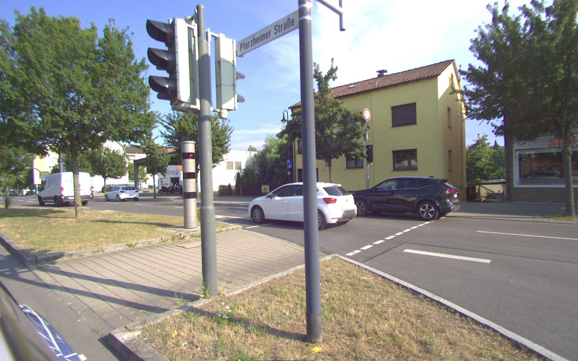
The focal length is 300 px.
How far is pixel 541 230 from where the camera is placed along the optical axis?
8.47 metres

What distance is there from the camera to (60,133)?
1027 cm

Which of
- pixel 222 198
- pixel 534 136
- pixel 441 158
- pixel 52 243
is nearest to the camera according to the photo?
pixel 52 243

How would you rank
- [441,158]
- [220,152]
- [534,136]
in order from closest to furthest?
[534,136] < [441,158] < [220,152]

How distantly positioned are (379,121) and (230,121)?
44.6 feet

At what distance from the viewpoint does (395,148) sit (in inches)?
743

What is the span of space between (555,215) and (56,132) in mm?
18043

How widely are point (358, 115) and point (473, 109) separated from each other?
5.17m

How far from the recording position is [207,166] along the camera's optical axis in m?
3.57

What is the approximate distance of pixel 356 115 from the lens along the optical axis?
15983 mm

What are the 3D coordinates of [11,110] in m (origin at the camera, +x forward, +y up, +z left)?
(10.24, 2.29, 9.32)

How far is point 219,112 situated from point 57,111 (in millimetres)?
11310

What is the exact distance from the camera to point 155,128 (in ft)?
42.5

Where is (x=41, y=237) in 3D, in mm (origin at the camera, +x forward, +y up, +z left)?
(7815, -1470, 6338)

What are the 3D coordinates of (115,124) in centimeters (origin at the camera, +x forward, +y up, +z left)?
(1155, 208, 650)

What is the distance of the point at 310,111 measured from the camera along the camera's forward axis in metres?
2.54

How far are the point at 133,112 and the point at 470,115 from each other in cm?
1417

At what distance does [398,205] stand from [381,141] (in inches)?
344

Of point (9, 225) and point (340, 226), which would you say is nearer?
point (340, 226)

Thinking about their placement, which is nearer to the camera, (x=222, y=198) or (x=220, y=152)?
(x=220, y=152)

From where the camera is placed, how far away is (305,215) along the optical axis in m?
9.33

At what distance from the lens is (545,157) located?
14586mm

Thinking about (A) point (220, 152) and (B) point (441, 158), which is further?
(A) point (220, 152)
